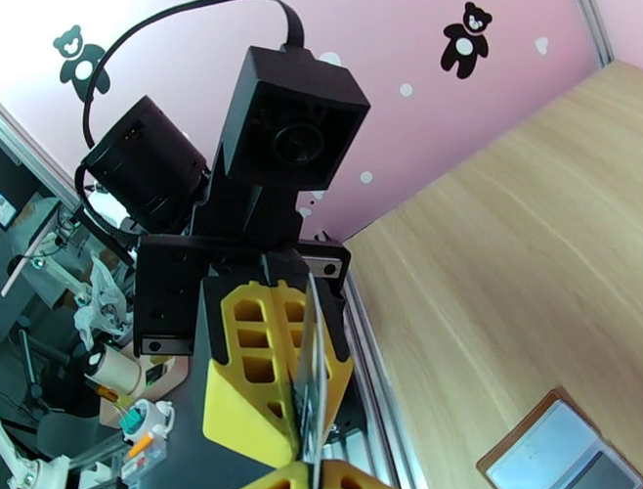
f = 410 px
Depth reading at the surface at (182, 62) (centimetres)? approximately 57.4 cm
Which one's further back, the surface at (342, 419) or the surface at (129, 78)? the surface at (129, 78)
What distance is there between the surface at (182, 62) and the surface at (493, 199) (centimetres)? approximately 51.8 cm
What's the z-distance of the surface at (266, 400) from the camera (centimetres)? approximately 11.8 cm
If you measured straight from the surface at (129, 78) to the surface at (209, 282) with a ruler, what would you get (centimetres)? approximately 57.0 cm
Tell me the distance between the camera and the surface at (209, 282). Measure in centimetres. approximately 14.9 cm
